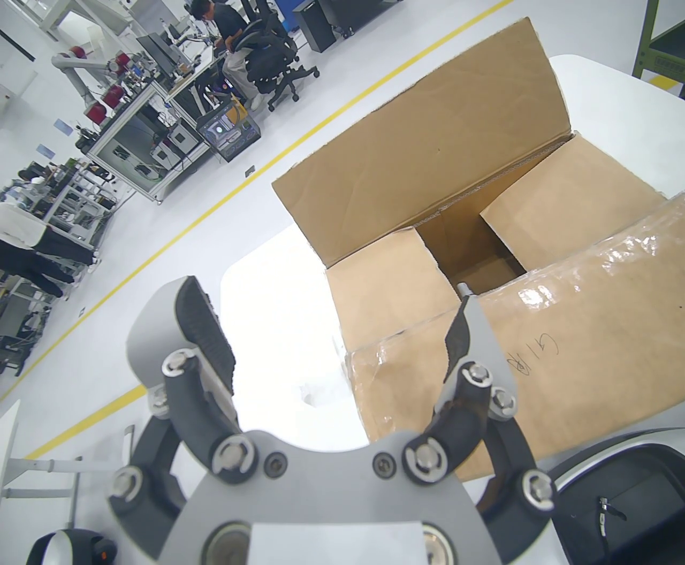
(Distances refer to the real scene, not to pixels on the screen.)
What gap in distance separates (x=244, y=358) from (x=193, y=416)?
516mm

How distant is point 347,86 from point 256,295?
238.8 centimetres

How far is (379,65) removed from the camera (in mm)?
2111

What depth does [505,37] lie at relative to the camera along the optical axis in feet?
0.753

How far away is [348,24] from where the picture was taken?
2654 mm

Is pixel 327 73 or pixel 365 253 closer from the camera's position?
pixel 365 253

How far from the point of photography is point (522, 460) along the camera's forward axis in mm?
70

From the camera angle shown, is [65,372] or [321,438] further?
[65,372]

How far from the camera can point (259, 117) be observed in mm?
2814

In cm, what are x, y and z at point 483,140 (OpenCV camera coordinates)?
(16.5, -15.8, 27.3)

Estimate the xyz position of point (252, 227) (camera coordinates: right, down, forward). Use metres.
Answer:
(-0.611, -0.428, 1.917)

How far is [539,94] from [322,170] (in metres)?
0.240

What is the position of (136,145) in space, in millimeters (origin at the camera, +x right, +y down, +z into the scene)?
(-2260, -1586, 2782)

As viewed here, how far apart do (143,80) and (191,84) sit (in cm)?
59.8

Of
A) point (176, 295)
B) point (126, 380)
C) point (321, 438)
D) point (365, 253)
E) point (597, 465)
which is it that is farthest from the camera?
point (126, 380)

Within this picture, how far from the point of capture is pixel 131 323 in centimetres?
219.3

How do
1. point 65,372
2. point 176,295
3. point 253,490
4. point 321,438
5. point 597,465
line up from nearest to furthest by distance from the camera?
1. point 253,490
2. point 176,295
3. point 321,438
4. point 597,465
5. point 65,372

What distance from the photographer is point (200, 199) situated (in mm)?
2604

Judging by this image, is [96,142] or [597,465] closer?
[597,465]

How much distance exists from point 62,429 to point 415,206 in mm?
3340

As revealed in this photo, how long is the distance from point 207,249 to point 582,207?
89.70 inches

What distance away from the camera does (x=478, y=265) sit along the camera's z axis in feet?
1.303

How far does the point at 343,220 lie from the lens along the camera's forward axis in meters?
0.316
